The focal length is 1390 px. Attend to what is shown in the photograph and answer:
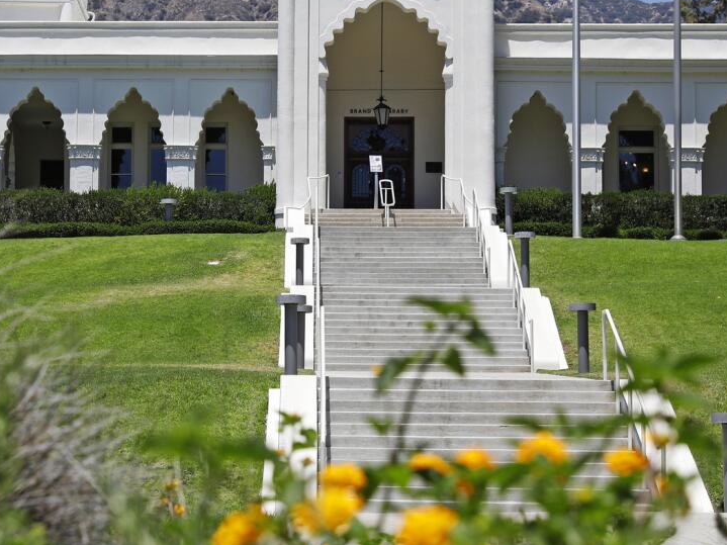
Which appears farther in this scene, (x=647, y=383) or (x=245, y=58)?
(x=245, y=58)

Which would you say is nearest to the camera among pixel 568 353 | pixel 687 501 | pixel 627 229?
pixel 687 501

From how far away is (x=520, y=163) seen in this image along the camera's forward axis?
116 ft

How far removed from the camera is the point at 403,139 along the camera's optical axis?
3617 cm

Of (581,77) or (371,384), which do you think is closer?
(371,384)

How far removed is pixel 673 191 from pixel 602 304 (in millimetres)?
11139

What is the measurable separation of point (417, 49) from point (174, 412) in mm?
23219

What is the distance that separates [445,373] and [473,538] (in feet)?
43.5

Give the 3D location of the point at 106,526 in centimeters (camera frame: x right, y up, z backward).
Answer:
(-101, -100, -552)

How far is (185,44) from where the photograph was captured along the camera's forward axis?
113ft

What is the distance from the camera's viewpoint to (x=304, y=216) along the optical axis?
28.9 metres

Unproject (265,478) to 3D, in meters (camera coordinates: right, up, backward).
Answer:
(-0.85, -1.78, -12.07)

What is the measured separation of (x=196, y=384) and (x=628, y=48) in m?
21.7

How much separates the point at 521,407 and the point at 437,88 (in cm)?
2124

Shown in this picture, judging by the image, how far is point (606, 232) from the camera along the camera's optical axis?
105 ft

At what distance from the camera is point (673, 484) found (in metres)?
4.03

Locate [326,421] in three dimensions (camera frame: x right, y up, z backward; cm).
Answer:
(-38, -150, -1417)

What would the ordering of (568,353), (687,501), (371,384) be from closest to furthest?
(687,501) → (371,384) → (568,353)

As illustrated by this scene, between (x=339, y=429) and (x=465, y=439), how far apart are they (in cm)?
134

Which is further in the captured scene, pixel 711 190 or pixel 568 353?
pixel 711 190

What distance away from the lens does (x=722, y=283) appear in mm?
23345

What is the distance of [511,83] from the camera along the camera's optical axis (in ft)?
112

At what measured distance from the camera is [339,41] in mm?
35945
